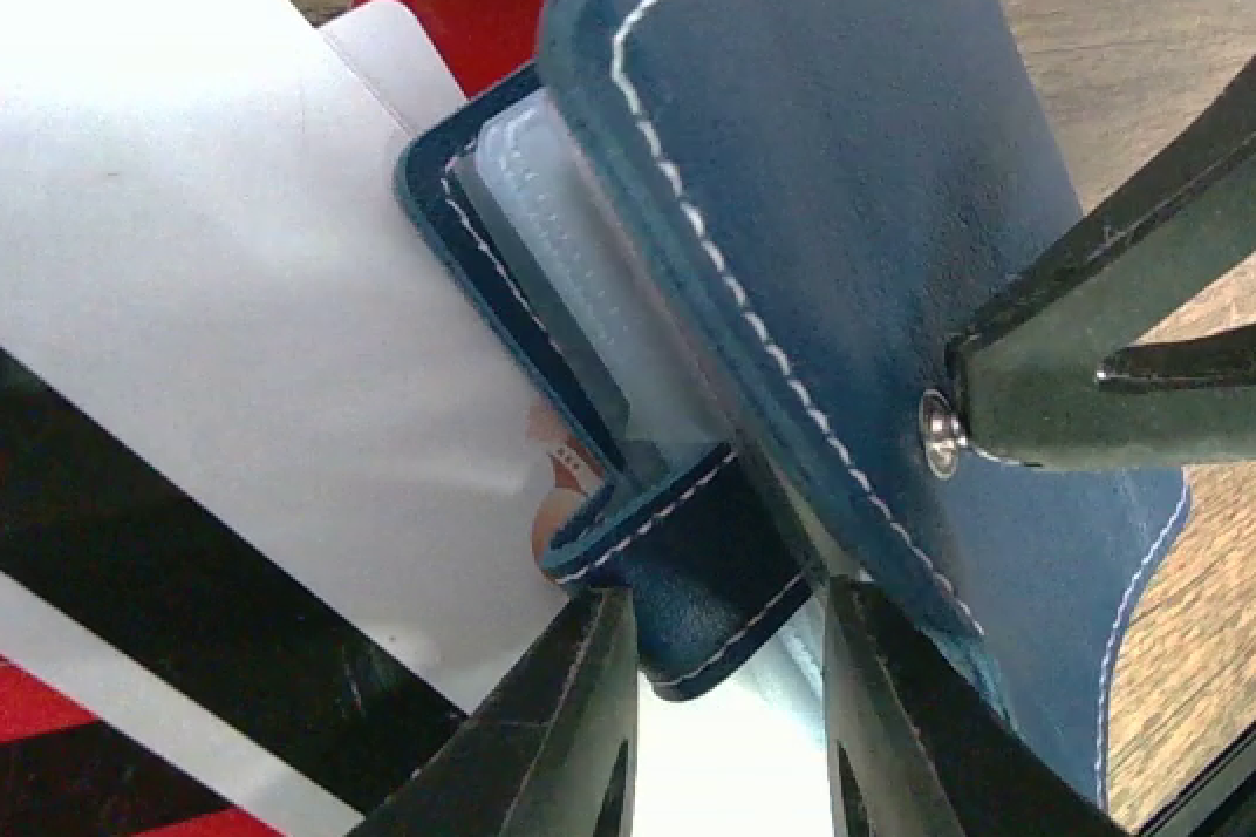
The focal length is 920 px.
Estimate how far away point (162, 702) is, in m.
0.082
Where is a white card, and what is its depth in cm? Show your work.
Position in the image: (198, 256)
Edges: (118, 438), (390, 192)
Apparent size = sqrt((390 - 118)^2 + (438 - 192)^2) = 367 px
Actual size: about 3.2 cm
Distance from the camera = focal length * actual size / apparent size = 920 * 3.2 / 367 = 8.0 cm
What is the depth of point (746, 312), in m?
0.068
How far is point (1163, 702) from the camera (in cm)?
17.5
